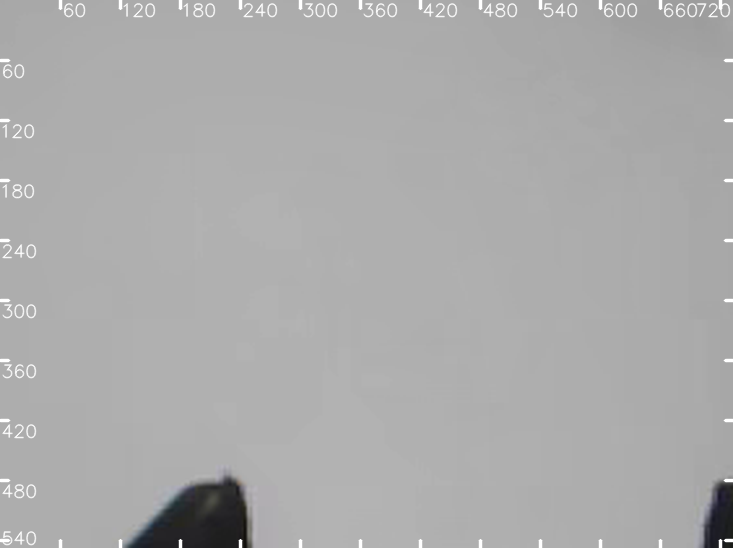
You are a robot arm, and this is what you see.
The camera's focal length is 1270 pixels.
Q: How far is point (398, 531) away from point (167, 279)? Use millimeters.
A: 143 millimeters.
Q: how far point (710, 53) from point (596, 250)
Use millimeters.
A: 129 millimeters.
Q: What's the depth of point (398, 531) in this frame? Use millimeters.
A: 413 millimeters.
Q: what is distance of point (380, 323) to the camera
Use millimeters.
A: 470 millimeters.
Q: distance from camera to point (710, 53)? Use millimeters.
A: 552 millimeters.
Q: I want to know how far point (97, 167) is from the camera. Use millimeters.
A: 539 millimeters.
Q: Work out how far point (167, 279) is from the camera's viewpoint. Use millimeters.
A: 494 millimeters.
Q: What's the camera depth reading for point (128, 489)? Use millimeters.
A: 432 millimeters.
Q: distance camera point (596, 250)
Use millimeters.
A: 483 millimeters.
